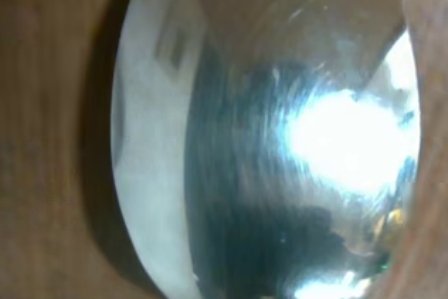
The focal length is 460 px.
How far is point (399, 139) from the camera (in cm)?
6.8
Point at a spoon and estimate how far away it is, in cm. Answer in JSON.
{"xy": [268, 116], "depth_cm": 6.3}
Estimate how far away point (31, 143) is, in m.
0.070
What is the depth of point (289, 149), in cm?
6.5
